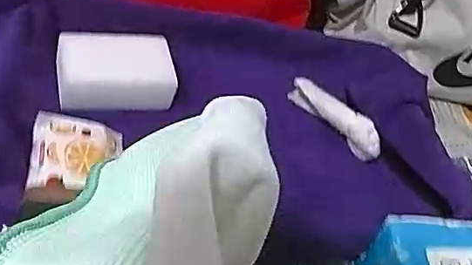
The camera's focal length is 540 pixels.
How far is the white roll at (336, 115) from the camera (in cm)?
41.6
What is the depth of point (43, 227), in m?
0.138
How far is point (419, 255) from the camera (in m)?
0.282
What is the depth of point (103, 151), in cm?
34.1
